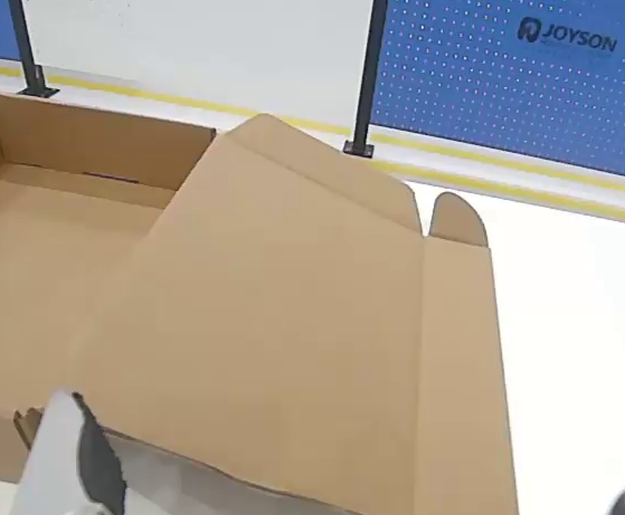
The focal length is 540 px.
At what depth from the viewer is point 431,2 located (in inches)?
87.74

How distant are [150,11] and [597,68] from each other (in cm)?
184.5

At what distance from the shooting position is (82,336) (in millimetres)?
291

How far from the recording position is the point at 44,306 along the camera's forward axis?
0.400 meters

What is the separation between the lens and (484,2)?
2.184m

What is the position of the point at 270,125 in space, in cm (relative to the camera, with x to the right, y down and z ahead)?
(-3.6, -11.7, 52.1)

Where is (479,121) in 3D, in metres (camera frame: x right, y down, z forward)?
(0.744, -0.601, 2.451)

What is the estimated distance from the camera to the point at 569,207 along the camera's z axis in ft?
7.716

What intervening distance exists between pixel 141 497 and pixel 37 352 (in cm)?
13.5

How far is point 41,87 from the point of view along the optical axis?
2.729m

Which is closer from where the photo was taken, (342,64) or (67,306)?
(67,306)

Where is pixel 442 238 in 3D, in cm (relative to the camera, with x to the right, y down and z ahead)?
(12.4, -1.8, 51.3)

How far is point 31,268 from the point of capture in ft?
1.418

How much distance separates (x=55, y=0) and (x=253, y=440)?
2720mm

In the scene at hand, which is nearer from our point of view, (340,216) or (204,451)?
(204,451)

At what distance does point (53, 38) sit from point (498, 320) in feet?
8.891

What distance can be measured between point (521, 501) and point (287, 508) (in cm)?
14.3

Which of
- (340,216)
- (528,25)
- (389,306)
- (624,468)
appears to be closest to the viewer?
(624,468)

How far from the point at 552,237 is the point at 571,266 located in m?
0.049

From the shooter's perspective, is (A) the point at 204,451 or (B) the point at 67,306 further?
(B) the point at 67,306

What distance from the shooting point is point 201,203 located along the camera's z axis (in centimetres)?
41.0

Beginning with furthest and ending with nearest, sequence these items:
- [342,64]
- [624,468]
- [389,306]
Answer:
[342,64] > [389,306] > [624,468]

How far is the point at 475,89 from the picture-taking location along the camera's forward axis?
7.803ft
